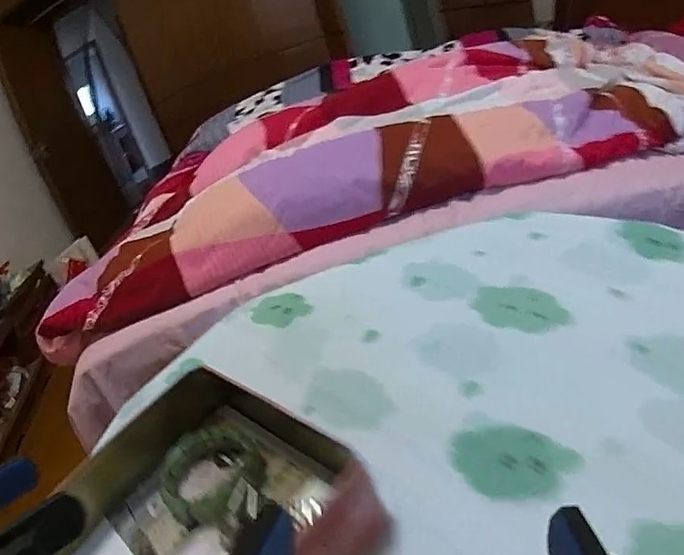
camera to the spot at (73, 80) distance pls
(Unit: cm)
344.0 centimeters

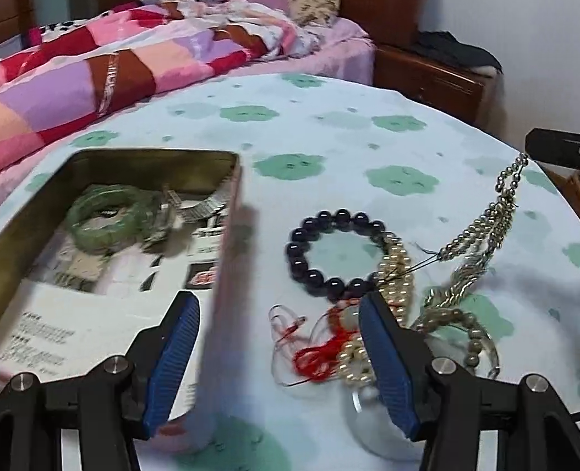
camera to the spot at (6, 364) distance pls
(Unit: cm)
13.3 centimeters

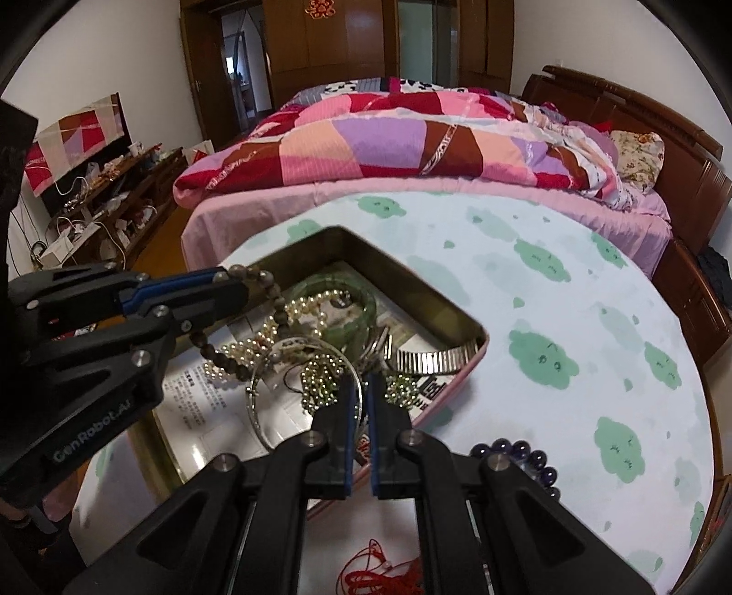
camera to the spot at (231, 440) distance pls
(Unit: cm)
14.9 centimeters

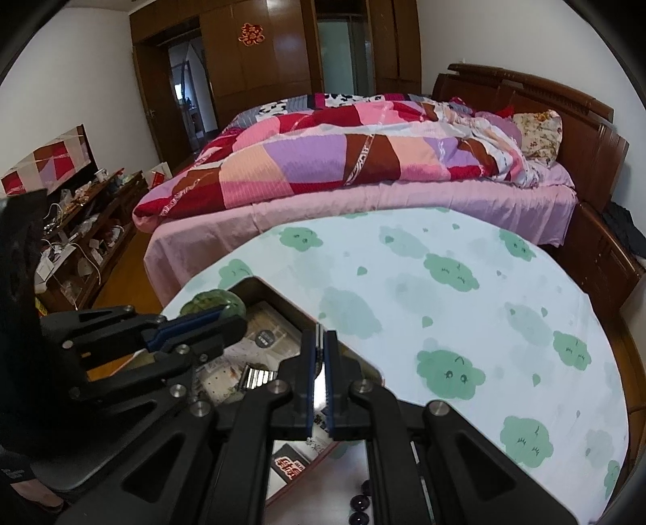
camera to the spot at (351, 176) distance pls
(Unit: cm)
69.8 centimeters

